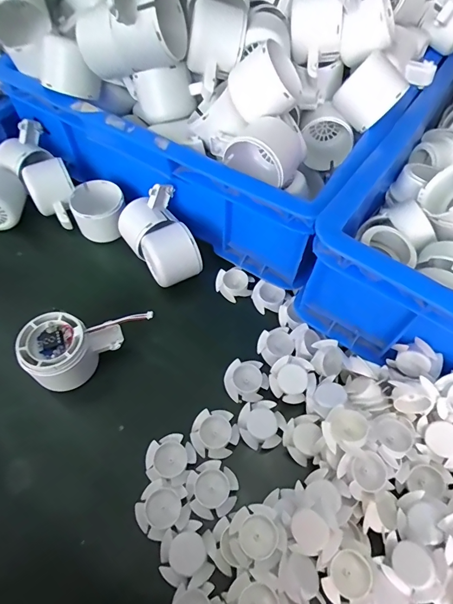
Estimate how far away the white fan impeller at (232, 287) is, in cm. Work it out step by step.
Opposite edges: (215, 281), (254, 281)
Actual size ≈ 4.3 cm
Apparent size = 254 - 215 = 39 px
Focal length ≈ 370 px
Depth = focal length × actual size / apparent size = 370 × 4.3 / 39 = 40.8 cm
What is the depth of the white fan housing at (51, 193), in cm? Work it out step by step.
Opposite edges: (39, 162), (70, 229)
Actual size ≈ 8.8 cm
Apparent size = √((70 - 39)² + (229 - 162)²) = 74 px
Depth = focal length × actual size / apparent size = 370 × 8.8 / 74 = 44.0 cm
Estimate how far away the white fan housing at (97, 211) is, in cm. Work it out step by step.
Opposite edges: (96, 179), (96, 243)
Actual size ≈ 7.4 cm
Apparent size = 243 - 179 = 64 px
Depth = focal length × actual size / apparent size = 370 × 7.4 / 64 = 42.8 cm
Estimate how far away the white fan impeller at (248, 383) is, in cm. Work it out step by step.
Opposite edges: (223, 380), (268, 380)
Actual size ≈ 4.2 cm
Apparent size = 268 - 223 = 45 px
Depth = focal length × actual size / apparent size = 370 × 4.2 / 45 = 34.5 cm
